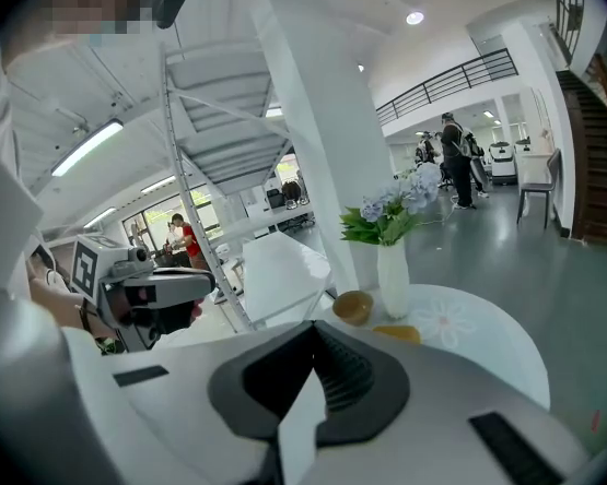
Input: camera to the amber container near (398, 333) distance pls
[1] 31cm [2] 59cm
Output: [1]
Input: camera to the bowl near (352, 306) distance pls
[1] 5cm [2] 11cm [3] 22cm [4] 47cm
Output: [4]
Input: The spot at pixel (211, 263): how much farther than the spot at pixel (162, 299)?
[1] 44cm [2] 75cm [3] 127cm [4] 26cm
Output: [1]
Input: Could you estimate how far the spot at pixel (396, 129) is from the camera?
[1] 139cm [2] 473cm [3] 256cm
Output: [2]
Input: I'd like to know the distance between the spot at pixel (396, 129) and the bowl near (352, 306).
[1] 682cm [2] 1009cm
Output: [1]
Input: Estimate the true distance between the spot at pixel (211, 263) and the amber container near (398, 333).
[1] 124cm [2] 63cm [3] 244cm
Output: [2]
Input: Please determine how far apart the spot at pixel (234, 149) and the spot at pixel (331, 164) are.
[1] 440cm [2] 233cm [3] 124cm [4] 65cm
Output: [4]
